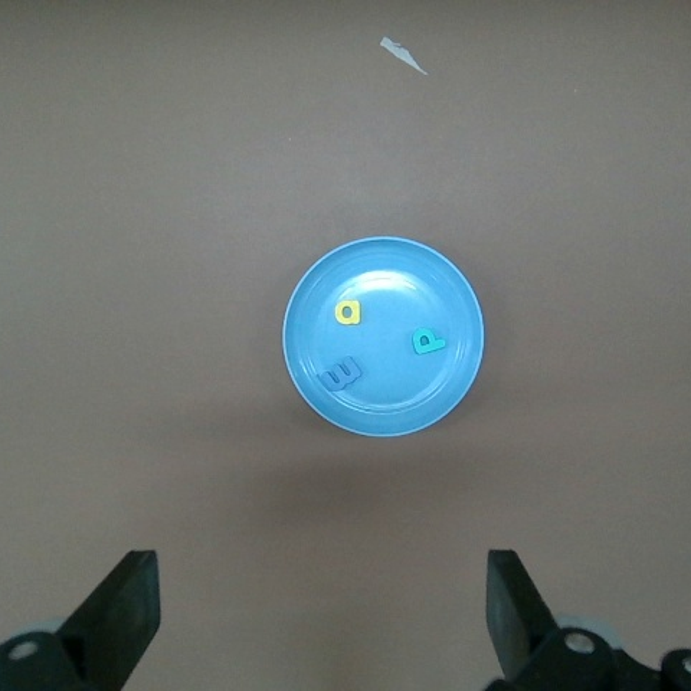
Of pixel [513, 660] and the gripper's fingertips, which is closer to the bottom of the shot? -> Pixel [513, 660]
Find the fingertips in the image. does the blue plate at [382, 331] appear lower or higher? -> Higher
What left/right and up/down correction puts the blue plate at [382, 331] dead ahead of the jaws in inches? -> Right by 1.3 in; up by 1.8 in
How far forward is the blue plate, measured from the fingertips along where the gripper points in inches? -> 16.0 in
